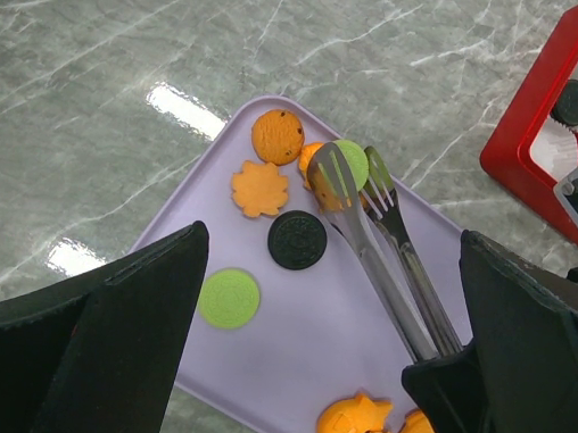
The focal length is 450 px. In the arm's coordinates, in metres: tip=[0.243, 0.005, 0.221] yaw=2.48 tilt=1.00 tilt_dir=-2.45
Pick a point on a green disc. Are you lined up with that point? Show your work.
Green disc: at (228, 299)
Spot straight below the gripper: (258, 227)
Error right in the image ≈ -0.022 m
Error up in the image ≈ -0.053 m
Image right, in the arm's axes = (cos(yaw), sin(yaw)) = (cos(2.48), sin(2.48)) = (-0.789, 0.614)
Image up, in the arm's axes = (-sin(yaw), cos(yaw)) = (-0.614, -0.789)
Move = error right · image right + error up · image up = -0.022 · (-0.789, 0.614) + (-0.053) · (-0.614, -0.789) = (0.050, 0.028) m
Target = tip + move = (0.243, 0.005) + (0.050, 0.028) = (0.293, 0.033) m
Distance to move = √(0.050² + 0.028²) = 0.057 m
Lined up (within 0.02 m)? 0.057 ≥ 0.02, so no
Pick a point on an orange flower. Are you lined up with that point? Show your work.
Orange flower: at (258, 190)
Spot straight below the gripper: (258, 227)
Error right in the image ≈ -0.003 m
Error up in the image ≈ 0.028 m
Image right, in the arm's axes = (cos(yaw), sin(yaw)) = (cos(2.48), sin(2.48)) = (-0.789, 0.614)
Image up, in the arm's axes = (-sin(yaw), cos(yaw)) = (-0.614, -0.789)
Move = error right · image right + error up · image up = -0.003 · (-0.789, 0.614) + 0.028 · (-0.614, -0.789) = (-0.015, -0.024) m
Target = tip + move = (0.243, 0.005) + (-0.015, -0.024) = (0.228, -0.019) m
Distance to move = √((-0.015)² + (-0.024)²) = 0.028 m
Lined up (within 0.02 m)? 0.028 ≥ 0.02, so no
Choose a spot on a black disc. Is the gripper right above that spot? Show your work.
Black disc: at (297, 239)
Spot straight below the gripper: (258, 227)
Error right in the image ≈ 0.028 m
Error up in the image ≈ -0.008 m
Image right, in the arm's axes = (cos(yaw), sin(yaw)) = (cos(2.48), sin(2.48)) = (-0.789, 0.614)
Image up, in the arm's axes = (-sin(yaw), cos(yaw)) = (-0.614, -0.789)
Move = error right · image right + error up · image up = 0.028 · (-0.789, 0.614) + (-0.008) · (-0.614, -0.789) = (-0.017, 0.024) m
Target = tip + move = (0.243, 0.005) + (-0.017, 0.024) = (0.226, 0.029) m
Distance to move = √((-0.017)² + 0.024²) = 0.029 m
Lined up (within 0.02 m)? 0.029 ≥ 0.02, so no
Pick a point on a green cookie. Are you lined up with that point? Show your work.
Green cookie: at (352, 163)
Spot straight below the gripper: (258, 227)
Error right in the image ≈ 0.062 m
Error up in the image ≈ 0.049 m
Image right, in the arm's axes = (cos(yaw), sin(yaw)) = (cos(2.48), sin(2.48)) = (-0.789, 0.614)
Image up, in the arm's axes = (-sin(yaw), cos(yaw)) = (-0.614, -0.789)
Move = error right · image right + error up · image up = 0.062 · (-0.789, 0.614) + 0.049 · (-0.614, -0.789) = (-0.079, -0.001) m
Target = tip + move = (0.243, 0.005) + (-0.079, -0.001) = (0.164, 0.004) m
Distance to move = √((-0.079)² + (-0.001)²) = 0.079 m
Lined up (within 0.02 m)? 0.079 ≥ 0.02, so no
